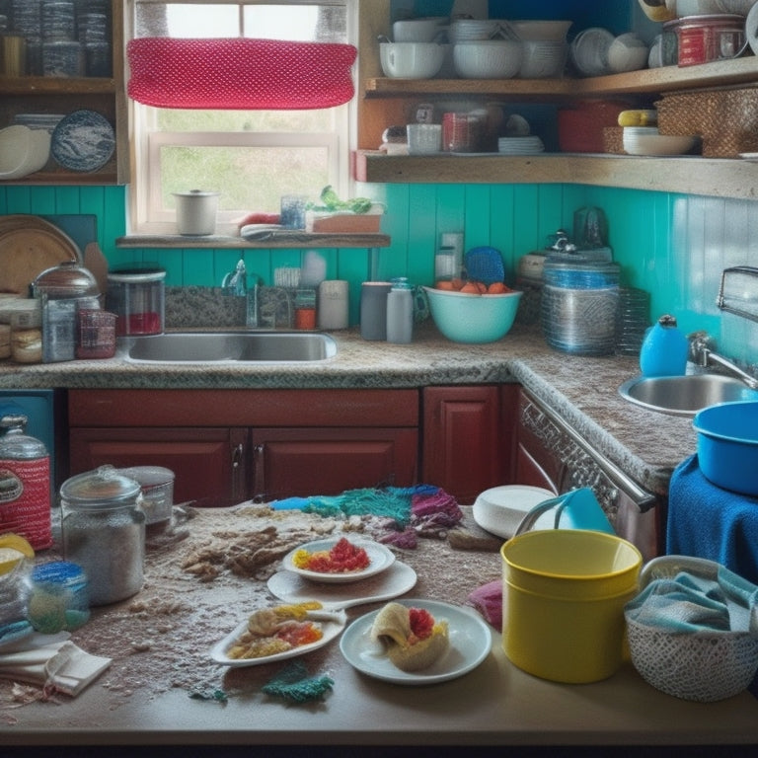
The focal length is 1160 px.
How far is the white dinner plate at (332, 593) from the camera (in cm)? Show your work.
Edge pixels: (269, 592), (417, 580)
Physical span: about 25.1 cm
Span in pixels = sqrt((417 - 269)^2 + (592 - 580)^2) = 148 px
Depth = focal length * physical span / span in pixels = 1160 * 25.1 / 148 = 196.7 cm
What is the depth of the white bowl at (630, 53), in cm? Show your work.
Edge pixels: (607, 53), (648, 53)
Physical span: about 13.4 cm
Span in pixels = 648 - 607 = 41 px
Depth = focal length * physical span / span in pixels = 1160 * 13.4 / 41 = 379.1 cm
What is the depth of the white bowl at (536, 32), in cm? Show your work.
Edge pixels: (509, 25), (571, 25)
Physical span: about 22.8 cm
Span in pixels = 571 - 509 = 62 px
Depth = focal length * physical span / span in pixels = 1160 * 22.8 / 62 = 426.6 cm
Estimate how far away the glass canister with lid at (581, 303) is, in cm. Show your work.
Edge pixels: (579, 251), (579, 355)
Physical span: about 35.2 cm
Span in pixels = 355 - 251 = 104 px
Depth = focal length * physical span / span in pixels = 1160 * 35.2 / 104 = 392.6 cm
